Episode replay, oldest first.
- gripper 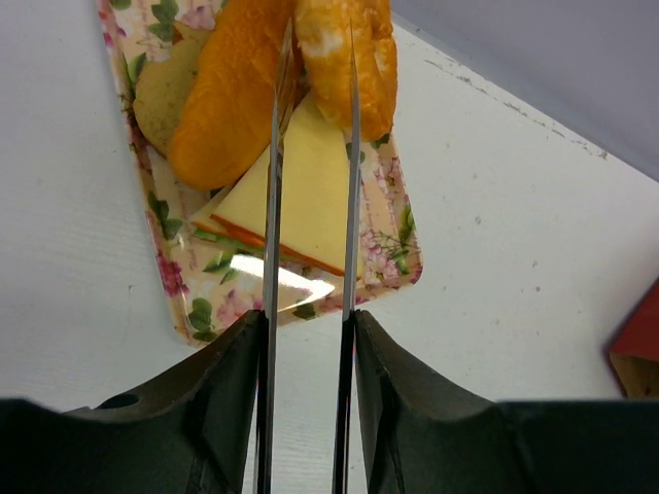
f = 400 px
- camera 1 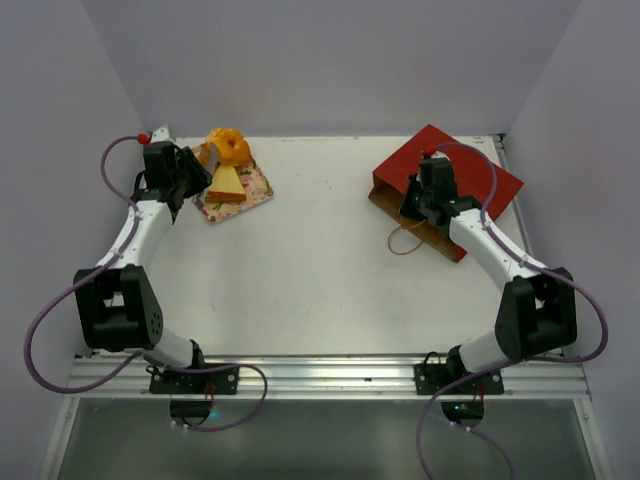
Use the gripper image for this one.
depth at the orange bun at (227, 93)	238 mm.
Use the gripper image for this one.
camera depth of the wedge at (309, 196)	274 mm.
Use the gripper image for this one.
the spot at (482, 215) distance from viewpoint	413 mm.
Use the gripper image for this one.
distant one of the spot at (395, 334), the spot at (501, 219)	The spot at (501, 219).
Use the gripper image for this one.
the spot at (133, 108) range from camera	273 mm.
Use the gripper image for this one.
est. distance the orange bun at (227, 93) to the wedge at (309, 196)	82 mm.
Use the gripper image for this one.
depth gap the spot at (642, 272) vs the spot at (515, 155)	76 mm.
